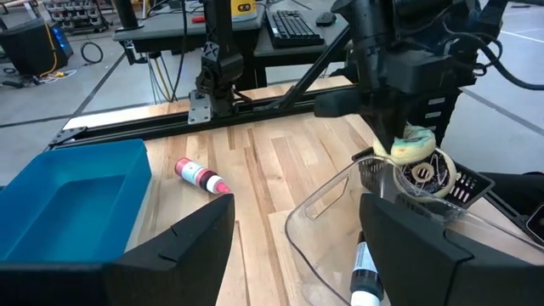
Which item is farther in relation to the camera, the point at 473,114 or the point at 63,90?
the point at 63,90

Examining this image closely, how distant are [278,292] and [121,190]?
250 millimetres

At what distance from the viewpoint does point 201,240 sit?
0.227 ft

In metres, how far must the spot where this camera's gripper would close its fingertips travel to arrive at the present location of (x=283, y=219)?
0.31

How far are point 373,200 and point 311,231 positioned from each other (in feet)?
0.99

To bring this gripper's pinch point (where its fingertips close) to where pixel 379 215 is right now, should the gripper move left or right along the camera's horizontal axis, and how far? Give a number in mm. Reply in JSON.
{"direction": "right", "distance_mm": 25}

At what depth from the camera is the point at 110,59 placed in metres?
4.02

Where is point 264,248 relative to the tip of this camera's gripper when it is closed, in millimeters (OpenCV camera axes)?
(-23, 105, 258)

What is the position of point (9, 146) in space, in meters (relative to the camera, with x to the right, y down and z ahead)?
(-2.262, -0.077, 2.331)

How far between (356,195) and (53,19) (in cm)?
586.0

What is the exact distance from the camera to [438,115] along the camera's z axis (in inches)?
28.72

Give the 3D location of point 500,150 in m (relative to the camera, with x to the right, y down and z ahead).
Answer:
(1.445, -0.030, 1.742)

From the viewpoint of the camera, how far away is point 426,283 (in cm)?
6.9

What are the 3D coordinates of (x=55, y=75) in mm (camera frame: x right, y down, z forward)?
(-2897, -1065, 3606)

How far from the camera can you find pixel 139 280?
0.143 feet

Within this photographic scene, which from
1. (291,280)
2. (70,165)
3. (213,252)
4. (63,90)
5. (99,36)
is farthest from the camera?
(99,36)

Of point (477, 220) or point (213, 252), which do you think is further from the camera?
point (477, 220)

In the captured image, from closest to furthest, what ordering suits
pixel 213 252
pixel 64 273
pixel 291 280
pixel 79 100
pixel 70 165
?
pixel 64 273, pixel 213 252, pixel 291 280, pixel 70 165, pixel 79 100

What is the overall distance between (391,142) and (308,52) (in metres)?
0.57

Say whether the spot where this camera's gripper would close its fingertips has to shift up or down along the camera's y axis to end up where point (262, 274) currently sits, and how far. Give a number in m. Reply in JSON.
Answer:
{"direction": "down", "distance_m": 0.128}

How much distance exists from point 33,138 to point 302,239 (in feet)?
9.78

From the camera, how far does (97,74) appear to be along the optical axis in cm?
361.6

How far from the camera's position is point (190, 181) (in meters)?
0.47

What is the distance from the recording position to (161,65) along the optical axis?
1089 millimetres

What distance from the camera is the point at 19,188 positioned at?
0.42 metres

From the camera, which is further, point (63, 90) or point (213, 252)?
point (63, 90)

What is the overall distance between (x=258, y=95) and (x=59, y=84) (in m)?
3.84
